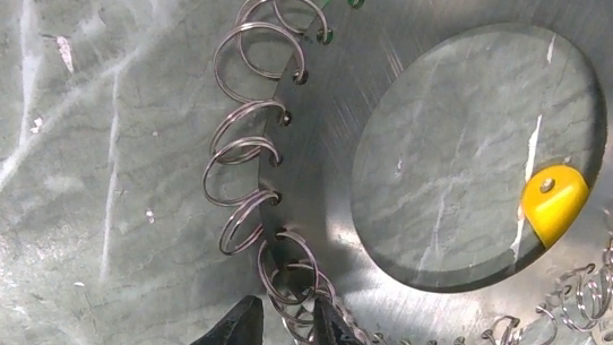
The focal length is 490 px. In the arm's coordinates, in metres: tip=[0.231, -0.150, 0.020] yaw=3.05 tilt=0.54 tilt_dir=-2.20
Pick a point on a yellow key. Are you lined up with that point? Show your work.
Yellow key: pixel (555, 188)
Going straight down, the gripper lands at: (279, 290)
Error right in the image ≈ 0.098 m
Error up in the image ≈ 0.027 m
Image right, in the arm's axes = (cos(yaw), sin(yaw)) = (cos(3.05), sin(3.05)) = (-0.996, 0.091)
Image up, in the arm's axes = (-sin(yaw), cos(yaw)) = (-0.091, -0.996)
Move = error right · image right + error up · image up = 0.098 · (-0.996, 0.091) + 0.027 · (-0.091, -0.996) = (-0.100, -0.018) m
Target = tip + move = (0.231, -0.150) + (-0.100, -0.018) = (0.131, -0.168) m
Length of the move = √((-0.100)² + (-0.018)²) = 0.102 m
Lined up (within 0.02 m)? 0.102 ≥ 0.02, so no
